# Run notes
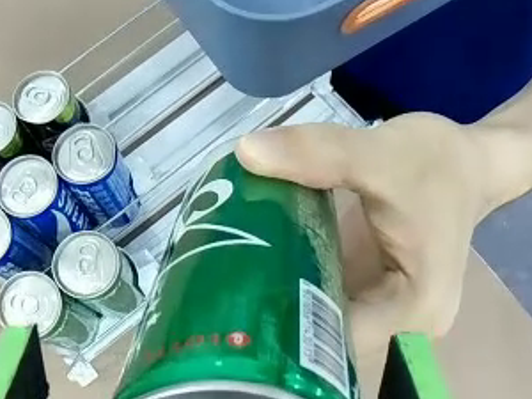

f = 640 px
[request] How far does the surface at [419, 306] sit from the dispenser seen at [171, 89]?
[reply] 49.0 centimeters.
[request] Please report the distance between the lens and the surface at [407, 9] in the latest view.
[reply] 34.8 centimeters.
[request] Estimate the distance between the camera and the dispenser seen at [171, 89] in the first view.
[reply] 65.7 centimeters.
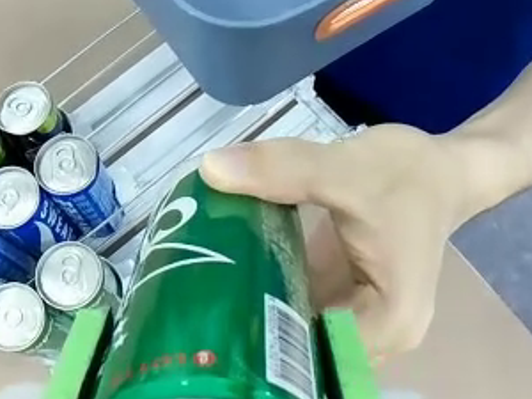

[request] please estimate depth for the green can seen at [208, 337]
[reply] 11.4 centimeters.
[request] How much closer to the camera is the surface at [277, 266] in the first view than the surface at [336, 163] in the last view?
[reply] 6.3 centimeters.
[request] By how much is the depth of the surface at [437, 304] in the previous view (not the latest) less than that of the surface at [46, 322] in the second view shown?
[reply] 23.0 centimeters.
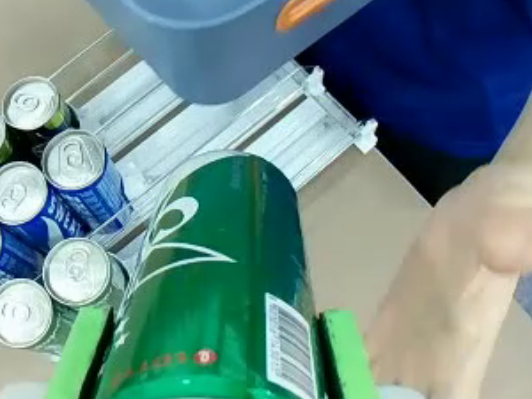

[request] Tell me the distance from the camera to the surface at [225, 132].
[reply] 63.9 centimeters.
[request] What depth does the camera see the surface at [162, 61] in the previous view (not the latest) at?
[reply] 66.7 centimeters.
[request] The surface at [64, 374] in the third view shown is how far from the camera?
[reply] 11.8 centimeters.
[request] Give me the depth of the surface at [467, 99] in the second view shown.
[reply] 61.7 centimeters.
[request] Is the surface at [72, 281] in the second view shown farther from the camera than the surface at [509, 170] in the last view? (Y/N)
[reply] Y.
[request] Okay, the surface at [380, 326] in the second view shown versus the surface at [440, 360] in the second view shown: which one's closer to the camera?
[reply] The surface at [380, 326] in the second view shown.
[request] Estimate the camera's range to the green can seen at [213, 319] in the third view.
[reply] 11.7 centimeters.
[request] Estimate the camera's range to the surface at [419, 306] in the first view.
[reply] 21.7 centimeters.
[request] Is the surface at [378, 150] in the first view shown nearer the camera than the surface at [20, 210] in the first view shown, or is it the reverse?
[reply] The surface at [378, 150] in the first view shown.
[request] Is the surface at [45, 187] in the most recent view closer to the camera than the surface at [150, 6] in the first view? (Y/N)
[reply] Y.
